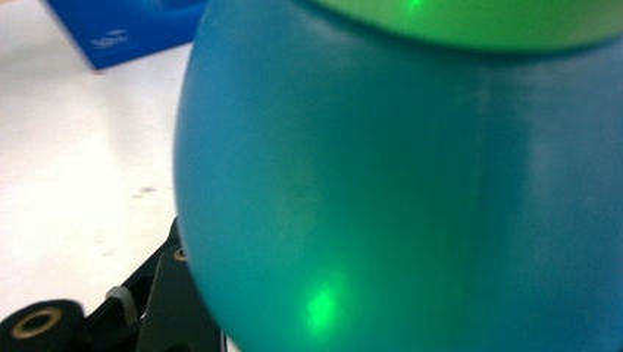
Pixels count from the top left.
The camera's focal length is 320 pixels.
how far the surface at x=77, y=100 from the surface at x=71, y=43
11 cm
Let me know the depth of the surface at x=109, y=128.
33 cm
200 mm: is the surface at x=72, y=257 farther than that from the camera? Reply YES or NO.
YES
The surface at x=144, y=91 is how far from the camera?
35 cm
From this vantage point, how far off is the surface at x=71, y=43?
40 cm
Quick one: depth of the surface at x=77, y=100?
35 cm
